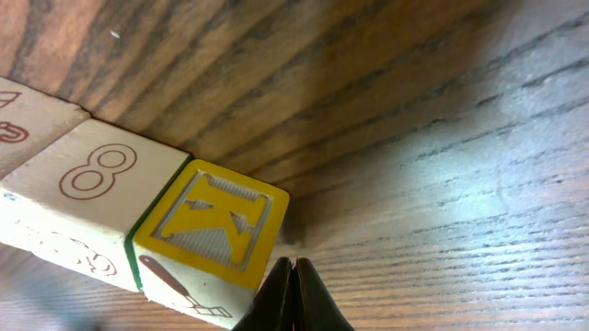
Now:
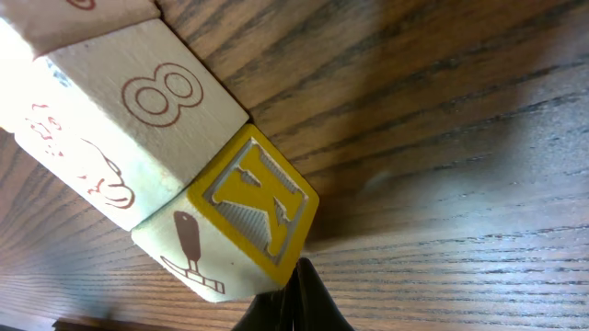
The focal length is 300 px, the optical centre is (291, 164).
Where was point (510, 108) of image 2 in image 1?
[358, 144]
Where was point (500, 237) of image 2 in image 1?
[387, 239]
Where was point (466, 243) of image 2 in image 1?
[364, 245]
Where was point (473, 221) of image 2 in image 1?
[363, 228]
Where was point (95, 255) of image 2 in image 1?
[70, 277]
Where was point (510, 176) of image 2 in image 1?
[377, 194]
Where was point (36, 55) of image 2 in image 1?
out of view
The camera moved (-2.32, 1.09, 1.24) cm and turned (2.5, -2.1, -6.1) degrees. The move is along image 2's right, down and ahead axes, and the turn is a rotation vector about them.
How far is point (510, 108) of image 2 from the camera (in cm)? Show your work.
Match in image 1: (358, 144)
Lens distortion: small
Corrected for the turn = (358, 144) rotated by (-2.5, 2.1, 6.1) degrees = (371, 165)
Parallax in x = 371 - 510 = -139 px
Pixels from centre = 371 - 291 = 80 px
Depth = (focal length * move right - pixels from centre * move ahead) / parallax = (300 * (-2.32) - 80 * 1.24) / (-139) = (-696 - 99.2) / (-139) = -795.2 / (-139) = 5.7 cm
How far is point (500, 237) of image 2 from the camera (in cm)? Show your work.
Match in image 1: (387, 239)
Lens distortion: small
Corrected for the turn = (387, 239) rotated by (-2.5, 2.1, 6.1) degrees = (391, 265)
Parallax in x = 391 - 500 = -109 px
Pixels from centre = 391 - 291 = 100 px
Depth = (focal length * move right - pixels from centre * move ahead) / parallax = (300 * (-2.32) - 100 * 1.24) / (-109) = (-696 - 124) / (-109) = -820 / (-109) = 7.5 cm
